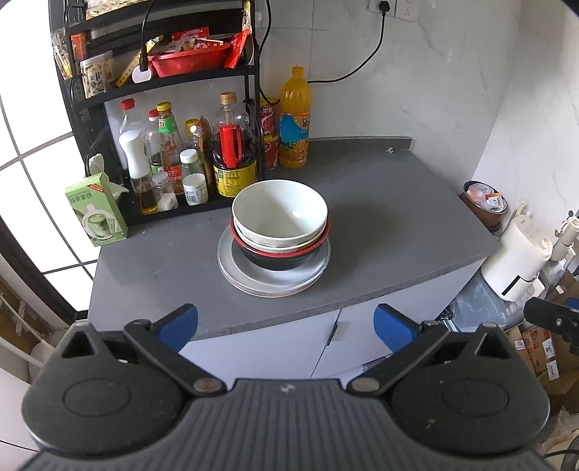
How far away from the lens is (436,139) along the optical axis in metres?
0.88

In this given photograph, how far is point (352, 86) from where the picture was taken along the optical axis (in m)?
0.66

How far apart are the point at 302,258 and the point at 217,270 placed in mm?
168

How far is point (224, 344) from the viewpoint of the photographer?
1.528 feet

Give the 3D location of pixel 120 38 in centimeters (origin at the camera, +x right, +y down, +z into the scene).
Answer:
(-36.9, -44.9, 37.8)

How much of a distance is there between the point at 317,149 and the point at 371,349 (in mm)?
694

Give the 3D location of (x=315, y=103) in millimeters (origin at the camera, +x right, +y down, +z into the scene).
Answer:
(80, -385, 681)

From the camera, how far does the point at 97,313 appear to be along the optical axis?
395 millimetres

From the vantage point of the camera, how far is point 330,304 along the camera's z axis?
1.464ft

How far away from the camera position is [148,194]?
53.1 cm

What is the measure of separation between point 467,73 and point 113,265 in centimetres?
124.1

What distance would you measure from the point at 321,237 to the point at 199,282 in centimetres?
23.2

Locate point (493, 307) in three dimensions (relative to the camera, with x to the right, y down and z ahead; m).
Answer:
(0.717, 0.230, 0.708)

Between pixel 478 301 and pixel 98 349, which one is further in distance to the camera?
pixel 478 301

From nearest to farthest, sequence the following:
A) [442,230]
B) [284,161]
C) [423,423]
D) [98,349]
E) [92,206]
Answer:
[423,423]
[98,349]
[92,206]
[442,230]
[284,161]

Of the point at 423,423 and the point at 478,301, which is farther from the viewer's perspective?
the point at 478,301

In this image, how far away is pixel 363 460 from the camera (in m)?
0.04

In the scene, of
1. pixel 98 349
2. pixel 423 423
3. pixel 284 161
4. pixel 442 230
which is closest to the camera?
pixel 423 423

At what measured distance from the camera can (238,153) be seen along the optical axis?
535mm

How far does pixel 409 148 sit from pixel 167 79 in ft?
2.69

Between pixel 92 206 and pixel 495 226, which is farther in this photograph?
pixel 495 226

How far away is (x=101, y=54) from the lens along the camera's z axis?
1.133 feet

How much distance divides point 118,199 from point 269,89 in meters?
0.47
